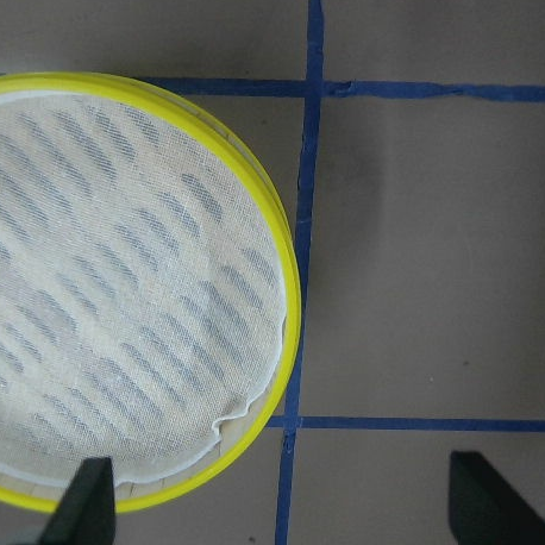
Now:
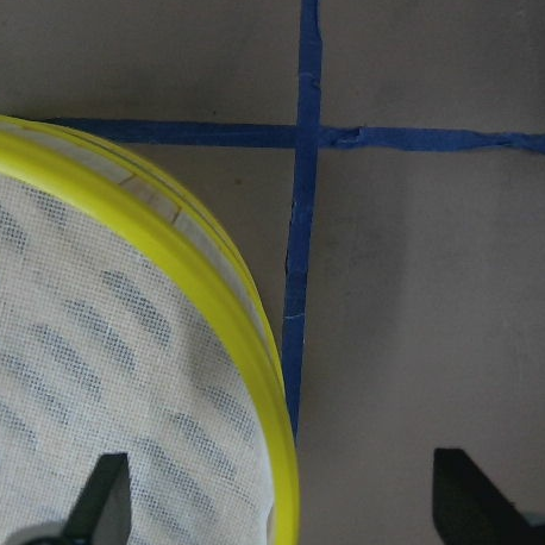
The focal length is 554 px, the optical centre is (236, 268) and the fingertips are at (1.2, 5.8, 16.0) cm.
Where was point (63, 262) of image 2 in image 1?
[157, 167]
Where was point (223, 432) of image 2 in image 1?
[254, 277]
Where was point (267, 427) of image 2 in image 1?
[284, 266]
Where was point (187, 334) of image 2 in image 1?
[233, 214]
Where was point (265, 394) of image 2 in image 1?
[284, 246]
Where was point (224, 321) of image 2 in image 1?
[260, 199]
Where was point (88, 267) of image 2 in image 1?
[172, 170]
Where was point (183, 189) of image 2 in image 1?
[226, 127]
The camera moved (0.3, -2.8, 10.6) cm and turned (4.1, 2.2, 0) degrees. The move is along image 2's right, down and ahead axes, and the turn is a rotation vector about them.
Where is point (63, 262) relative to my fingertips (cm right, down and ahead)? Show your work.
In image 1: (157, 167)
Lens distortion: small
Without the rotation = (157, 167) rotated by (-4.1, -2.2, 0) degrees = (136, 207)
Shift in x = 136 - 63 = 73 px
Pixels from centre = 136 - 236 = -100 px
Depth = (focal length * move right - pixels from centre * move ahead) / shift = (554 * 0.3 - (-100) * 10.6) / 73 = (166.2 - (-1060)) / 73 = 1226.2 / 73 = 16.8 cm
Right of the camera = (x - centre x) * depth / focal length = (63 - 236) * 16.8 / 554 = -5.2 cm
Down from the camera = (y - centre y) * depth / focal length = (262 - 268) * 16.8 / 554 = -0.2 cm
From the fingertips = (right, down, depth) - fingertips = (-5.2, -0.2, 16.8) - (1.2, 5.8, 16.0) = (-6.4, -6.0, 0.8) cm
Between the fingers? no
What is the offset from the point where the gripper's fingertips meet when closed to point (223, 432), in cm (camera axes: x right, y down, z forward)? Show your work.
In image 1: (254, 277)
Lens distortion: small
Without the rotation = (254, 277) rotated by (-4.1, -2.2, 0) degrees = (233, 317)
Shift in y = 317 - 432 = -115 px
Pixels from centre = 317 - 268 = 49 px
Depth = (focal length * move down - pixels from centre * move ahead) / shift = (554 * (-2.8) - 49 * 10.6) / (-115) = (-1551.2 - 519.4) / (-115) = -2070.6 / (-115) = 18.0 cm
Right of the camera = (x - centre x) * depth / focal length = (223 - 236) * 18.0 / 554 = -0.4 cm
Down from the camera = (y - centre y) * depth / focal length = (432 - 268) * 18.0 / 554 = 5.3 cm
From the fingertips = (right, down, depth) - fingertips = (-0.4, 5.3, 18.0) - (1.2, 5.8, 16.0) = (-1.6, -0.5, 2.0) cm
Between the fingers? no
